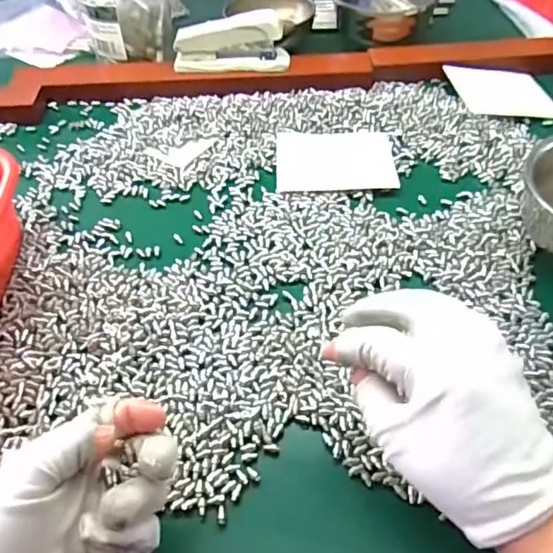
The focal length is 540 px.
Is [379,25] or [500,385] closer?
[500,385]

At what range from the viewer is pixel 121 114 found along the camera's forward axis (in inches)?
22.63

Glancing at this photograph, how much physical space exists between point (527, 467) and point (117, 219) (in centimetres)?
37.0

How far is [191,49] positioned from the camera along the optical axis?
58.8cm

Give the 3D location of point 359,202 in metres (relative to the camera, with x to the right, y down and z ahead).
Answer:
(0.073, -0.066, 0.479)

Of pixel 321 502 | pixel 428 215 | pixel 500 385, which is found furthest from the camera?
pixel 428 215

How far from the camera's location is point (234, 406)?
34.5 cm

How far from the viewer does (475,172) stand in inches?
19.73

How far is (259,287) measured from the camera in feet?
1.365

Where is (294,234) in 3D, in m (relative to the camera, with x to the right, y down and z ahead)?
(0.015, -0.035, 0.453)

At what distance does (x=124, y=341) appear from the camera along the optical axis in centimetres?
37.8

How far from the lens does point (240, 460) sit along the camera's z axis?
12.83 inches

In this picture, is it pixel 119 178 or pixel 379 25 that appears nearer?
pixel 119 178

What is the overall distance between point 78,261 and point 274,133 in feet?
0.776

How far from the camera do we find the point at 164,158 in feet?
1.733

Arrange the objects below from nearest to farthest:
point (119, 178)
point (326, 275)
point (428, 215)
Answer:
point (326, 275) < point (428, 215) < point (119, 178)

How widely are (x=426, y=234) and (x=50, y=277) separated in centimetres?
30.6

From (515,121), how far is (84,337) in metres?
0.459

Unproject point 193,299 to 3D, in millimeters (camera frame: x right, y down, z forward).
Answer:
(-64, 17, 409)

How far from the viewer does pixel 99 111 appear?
59.3 cm

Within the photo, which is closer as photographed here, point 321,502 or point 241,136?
point 321,502

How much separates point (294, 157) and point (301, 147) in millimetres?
17

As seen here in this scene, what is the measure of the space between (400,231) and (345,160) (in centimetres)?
10.5
